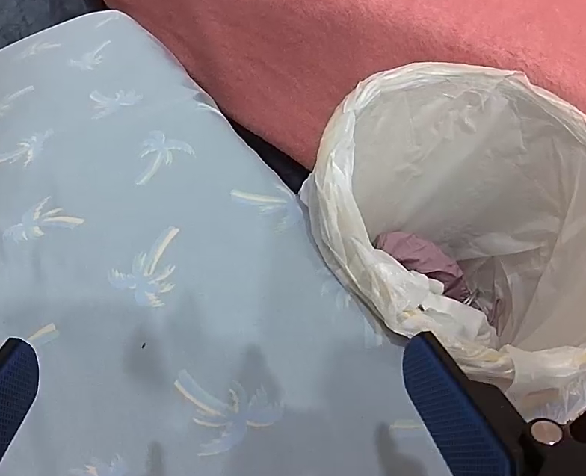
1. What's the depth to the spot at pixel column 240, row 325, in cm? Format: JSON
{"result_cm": 22.5}
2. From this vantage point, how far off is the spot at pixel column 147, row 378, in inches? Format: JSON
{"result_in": 8.2}
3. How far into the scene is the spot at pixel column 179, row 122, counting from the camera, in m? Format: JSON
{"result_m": 0.317}
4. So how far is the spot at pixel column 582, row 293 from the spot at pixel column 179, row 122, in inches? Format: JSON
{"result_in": 13.0}
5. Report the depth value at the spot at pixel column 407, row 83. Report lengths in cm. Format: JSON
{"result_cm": 32.4}
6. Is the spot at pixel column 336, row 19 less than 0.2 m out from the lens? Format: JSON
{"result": false}
